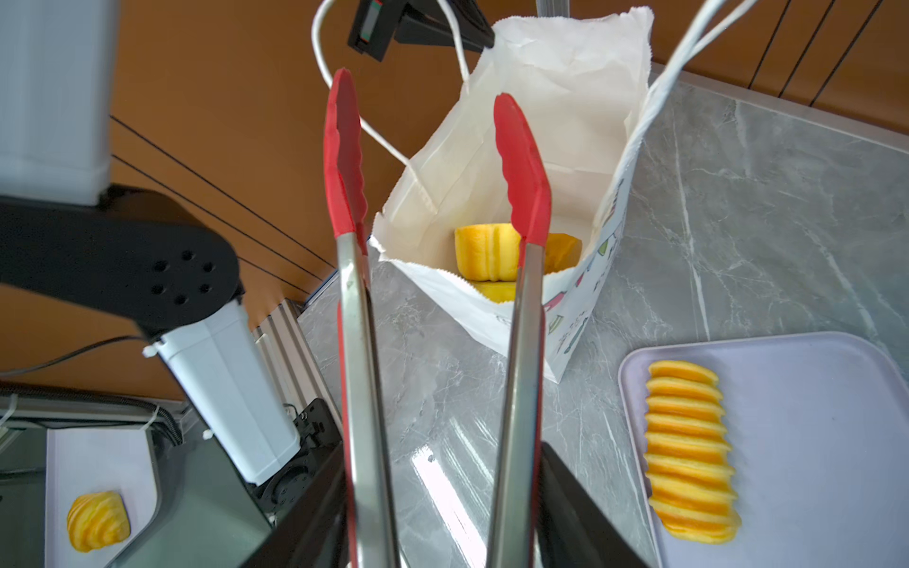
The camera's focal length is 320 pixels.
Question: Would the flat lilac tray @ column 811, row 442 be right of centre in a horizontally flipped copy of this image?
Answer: no

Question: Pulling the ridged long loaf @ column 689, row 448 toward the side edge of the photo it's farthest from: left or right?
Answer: left

